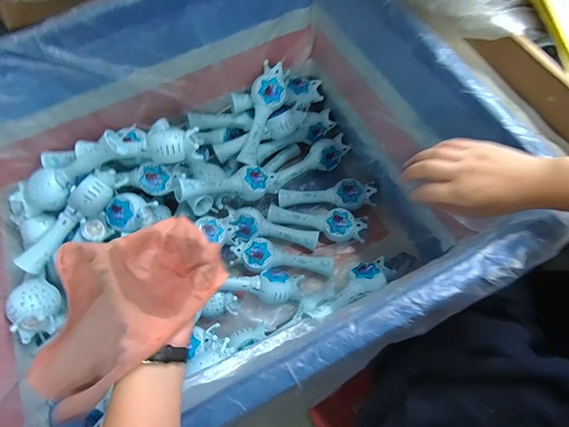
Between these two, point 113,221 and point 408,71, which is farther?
point 113,221

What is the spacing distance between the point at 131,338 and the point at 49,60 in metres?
0.50

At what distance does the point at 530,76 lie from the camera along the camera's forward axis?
0.43 metres

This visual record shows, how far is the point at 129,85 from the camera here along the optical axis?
62.3cm

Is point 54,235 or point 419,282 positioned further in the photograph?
point 54,235

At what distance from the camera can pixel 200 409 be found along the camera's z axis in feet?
0.98

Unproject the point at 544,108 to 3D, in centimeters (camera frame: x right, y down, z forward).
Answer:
(34.2, -13.8, 42.5)

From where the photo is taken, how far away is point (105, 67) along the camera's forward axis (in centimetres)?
56.9

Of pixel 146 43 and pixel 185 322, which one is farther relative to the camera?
pixel 146 43

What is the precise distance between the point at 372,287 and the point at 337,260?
0.12 m

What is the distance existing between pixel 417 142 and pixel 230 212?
1.400ft

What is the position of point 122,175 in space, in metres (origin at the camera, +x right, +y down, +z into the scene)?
(-0.341, -0.080, 0.676)

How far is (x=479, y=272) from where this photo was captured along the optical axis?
0.33 m

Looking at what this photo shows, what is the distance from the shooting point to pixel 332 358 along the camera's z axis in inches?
12.14

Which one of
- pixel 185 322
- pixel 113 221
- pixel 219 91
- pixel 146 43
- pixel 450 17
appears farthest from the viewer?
pixel 219 91

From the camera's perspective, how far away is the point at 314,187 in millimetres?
845

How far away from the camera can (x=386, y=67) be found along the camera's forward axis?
0.56 metres

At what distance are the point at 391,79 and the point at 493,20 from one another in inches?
6.37

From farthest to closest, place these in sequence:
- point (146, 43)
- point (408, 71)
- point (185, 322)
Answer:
point (146, 43)
point (408, 71)
point (185, 322)

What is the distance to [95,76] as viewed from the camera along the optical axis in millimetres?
576

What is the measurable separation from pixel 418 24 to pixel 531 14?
0.459 feet

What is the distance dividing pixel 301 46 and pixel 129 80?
38.7 centimetres

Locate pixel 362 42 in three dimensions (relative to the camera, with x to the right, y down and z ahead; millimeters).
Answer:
(141, -310, 587)
